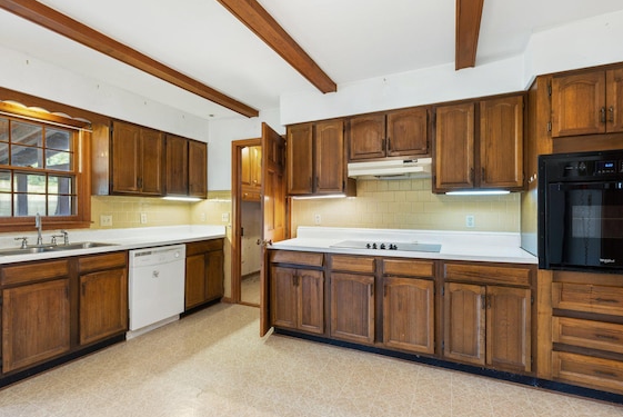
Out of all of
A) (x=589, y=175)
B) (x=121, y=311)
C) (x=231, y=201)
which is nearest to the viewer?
(x=589, y=175)

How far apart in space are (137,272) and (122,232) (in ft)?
2.58

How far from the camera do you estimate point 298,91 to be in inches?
134

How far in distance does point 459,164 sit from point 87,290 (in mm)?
3420

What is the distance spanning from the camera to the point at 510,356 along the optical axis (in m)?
2.23

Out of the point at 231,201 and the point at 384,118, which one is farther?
the point at 231,201

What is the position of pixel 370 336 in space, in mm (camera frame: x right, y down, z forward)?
(519, 1126, 2689)

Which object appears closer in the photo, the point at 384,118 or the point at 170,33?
the point at 170,33

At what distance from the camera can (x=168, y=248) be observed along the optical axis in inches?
134

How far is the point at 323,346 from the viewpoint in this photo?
2.91 m

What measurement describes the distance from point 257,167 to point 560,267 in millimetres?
4189

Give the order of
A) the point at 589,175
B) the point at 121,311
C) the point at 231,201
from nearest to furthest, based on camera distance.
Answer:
the point at 589,175, the point at 121,311, the point at 231,201

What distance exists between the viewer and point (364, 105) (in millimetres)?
3100

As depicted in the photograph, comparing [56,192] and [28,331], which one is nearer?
[28,331]

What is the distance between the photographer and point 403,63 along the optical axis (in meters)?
2.79

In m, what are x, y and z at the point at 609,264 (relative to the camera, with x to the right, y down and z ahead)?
(1.95, 0.37, 1.97)

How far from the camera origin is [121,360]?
2.63 metres

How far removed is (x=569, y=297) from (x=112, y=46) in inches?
149

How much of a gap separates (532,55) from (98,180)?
408cm

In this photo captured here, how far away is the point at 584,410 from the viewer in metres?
1.91

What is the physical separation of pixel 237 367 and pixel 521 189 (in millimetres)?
2752

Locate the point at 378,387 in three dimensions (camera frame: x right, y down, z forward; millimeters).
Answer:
(486, 1303, 2211)

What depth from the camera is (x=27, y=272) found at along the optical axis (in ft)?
7.70
